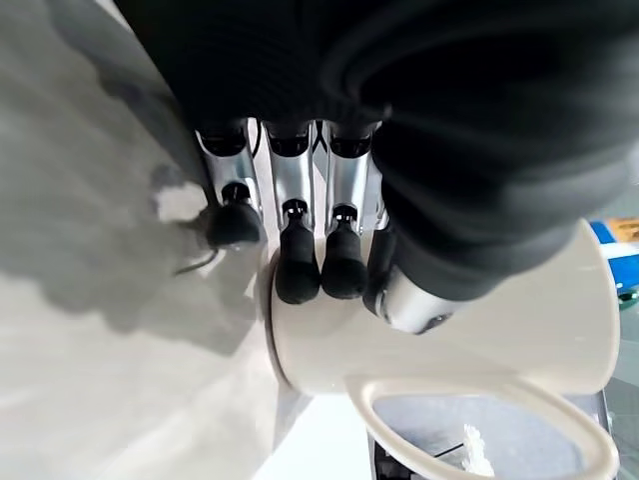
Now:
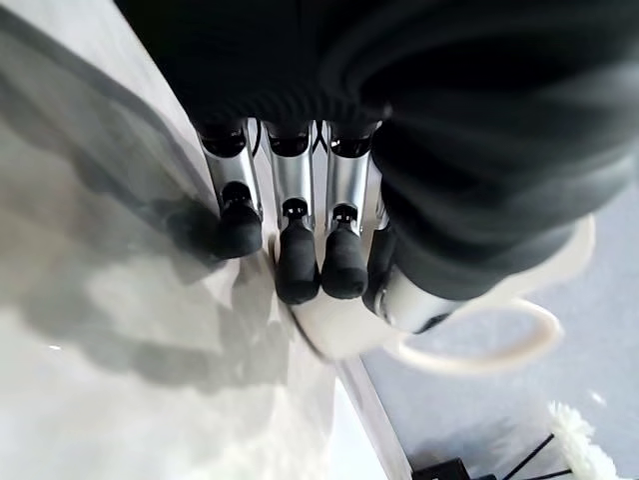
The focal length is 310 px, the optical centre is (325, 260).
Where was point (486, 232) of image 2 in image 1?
on the gripper
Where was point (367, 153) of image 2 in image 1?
on the gripper
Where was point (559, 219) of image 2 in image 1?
on the gripper
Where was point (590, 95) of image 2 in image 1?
on the gripper
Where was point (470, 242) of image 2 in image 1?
on the gripper
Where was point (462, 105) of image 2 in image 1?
on the gripper
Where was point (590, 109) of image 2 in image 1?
on the gripper
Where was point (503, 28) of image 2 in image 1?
on the gripper
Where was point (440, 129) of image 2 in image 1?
on the gripper
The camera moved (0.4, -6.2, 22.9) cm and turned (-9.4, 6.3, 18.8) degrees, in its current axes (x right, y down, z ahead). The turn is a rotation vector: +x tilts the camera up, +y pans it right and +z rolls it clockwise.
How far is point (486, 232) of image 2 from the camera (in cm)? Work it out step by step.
In image 1: it moves with the camera, so can't triangulate
Estimated depth ≈ 6.5 cm
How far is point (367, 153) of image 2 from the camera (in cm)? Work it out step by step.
In image 1: it moves with the camera, so can't triangulate
Estimated depth ≈ 11.5 cm
